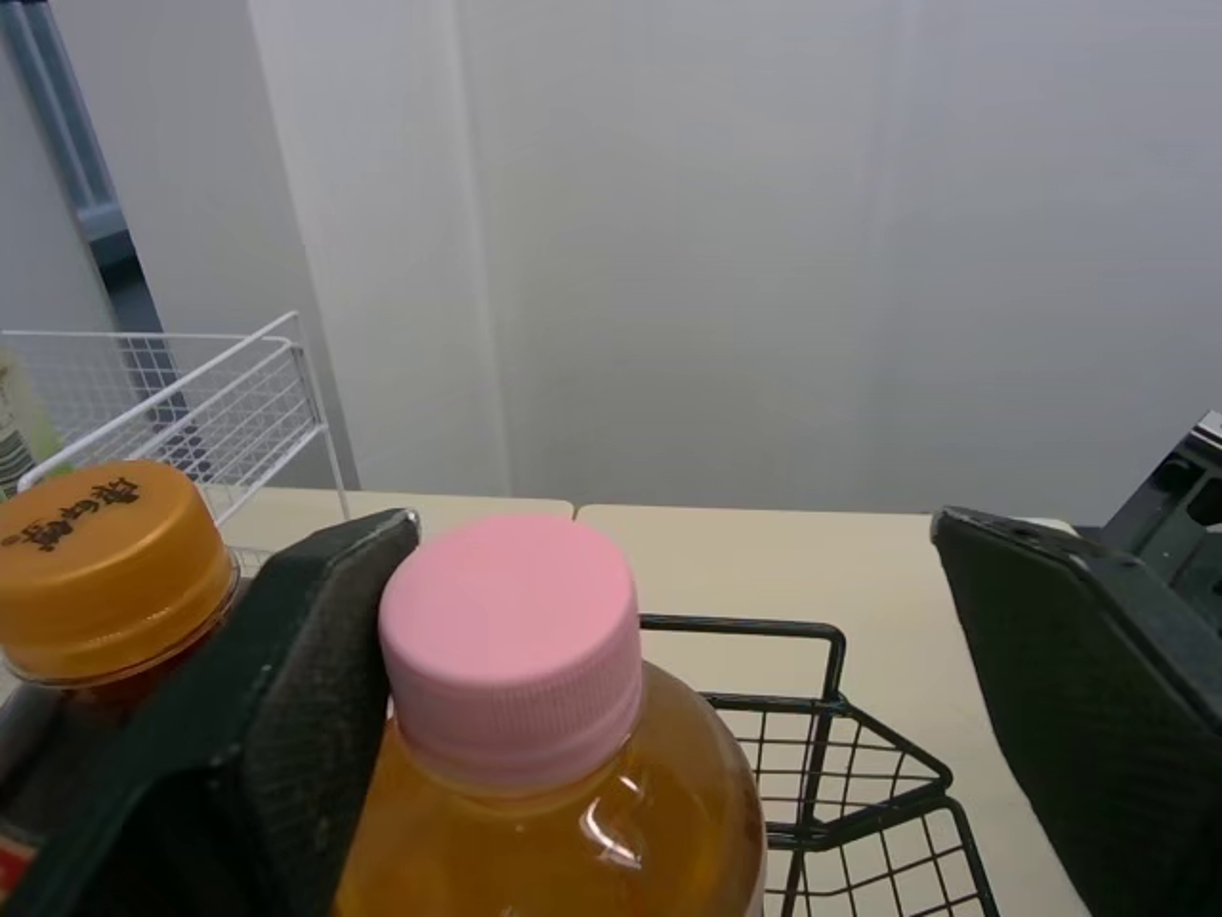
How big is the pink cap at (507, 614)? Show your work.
Physical span ≈ 2.9 cm
Edges: (500, 519), (522, 787)
Span in the image = √((522 − 500)² + (787 − 519)²) = 269 px
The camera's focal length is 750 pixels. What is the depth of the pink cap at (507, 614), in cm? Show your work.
Depth = focal length × physical span ÷ span in the image = 750 × 2.9 ÷ 269 = 8.1 cm
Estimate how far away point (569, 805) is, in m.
0.086
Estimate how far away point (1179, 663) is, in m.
0.060
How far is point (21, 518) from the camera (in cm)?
10.4
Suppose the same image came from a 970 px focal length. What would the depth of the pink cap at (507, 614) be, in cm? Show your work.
Depth = focal length × physical span ÷ span in the image = 970 × 2.9 ÷ 269 = 10.5 cm
